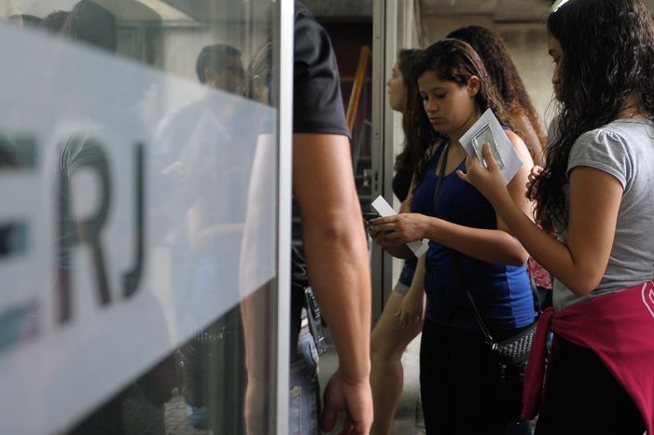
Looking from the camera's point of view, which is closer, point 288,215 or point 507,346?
point 288,215

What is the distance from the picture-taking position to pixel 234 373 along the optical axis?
88 centimetres

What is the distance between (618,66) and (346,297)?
0.81 metres

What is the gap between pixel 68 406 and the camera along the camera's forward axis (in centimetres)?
43

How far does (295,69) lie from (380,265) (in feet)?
11.5

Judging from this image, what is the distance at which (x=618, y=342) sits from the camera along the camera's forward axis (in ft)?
4.18

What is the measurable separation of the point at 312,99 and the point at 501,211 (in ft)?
1.94

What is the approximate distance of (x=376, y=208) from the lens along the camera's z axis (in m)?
1.93

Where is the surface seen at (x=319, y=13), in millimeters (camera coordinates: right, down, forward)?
(-100, -2752, 8958)

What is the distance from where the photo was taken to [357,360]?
3.80 ft

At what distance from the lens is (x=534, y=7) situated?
11.7 m

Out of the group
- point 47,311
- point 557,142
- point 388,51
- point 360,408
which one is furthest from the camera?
point 388,51

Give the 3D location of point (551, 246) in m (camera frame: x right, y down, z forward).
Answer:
(0.45, 0.06, 1.33)

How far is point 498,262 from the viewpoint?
5.42ft

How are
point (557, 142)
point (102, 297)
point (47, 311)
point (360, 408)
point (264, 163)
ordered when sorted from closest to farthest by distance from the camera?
point (47, 311) → point (102, 297) → point (264, 163) → point (360, 408) → point (557, 142)

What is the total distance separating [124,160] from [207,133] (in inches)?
8.5

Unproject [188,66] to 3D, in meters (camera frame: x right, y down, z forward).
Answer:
(-0.14, -0.15, 0.66)

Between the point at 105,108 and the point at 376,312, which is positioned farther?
the point at 376,312

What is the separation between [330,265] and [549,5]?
11.6 m

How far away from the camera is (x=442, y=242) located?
5.53 feet

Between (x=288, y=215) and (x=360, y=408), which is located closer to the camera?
(x=288, y=215)

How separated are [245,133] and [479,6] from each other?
11736 mm

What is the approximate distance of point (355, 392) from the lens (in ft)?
3.89
